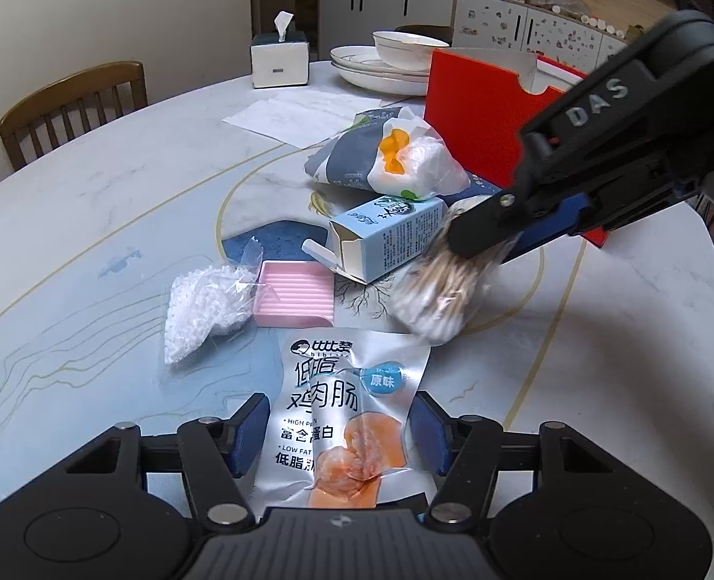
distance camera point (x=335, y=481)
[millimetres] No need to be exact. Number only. 127
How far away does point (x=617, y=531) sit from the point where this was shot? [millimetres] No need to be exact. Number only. 44
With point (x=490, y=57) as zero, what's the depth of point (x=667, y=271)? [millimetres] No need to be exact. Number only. -98
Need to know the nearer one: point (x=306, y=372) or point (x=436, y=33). point (x=306, y=372)
